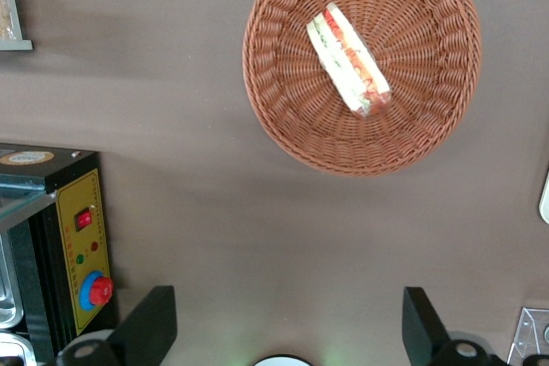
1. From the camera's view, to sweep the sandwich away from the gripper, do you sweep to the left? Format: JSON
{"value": "no"}
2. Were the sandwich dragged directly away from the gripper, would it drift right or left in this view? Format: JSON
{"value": "right"}
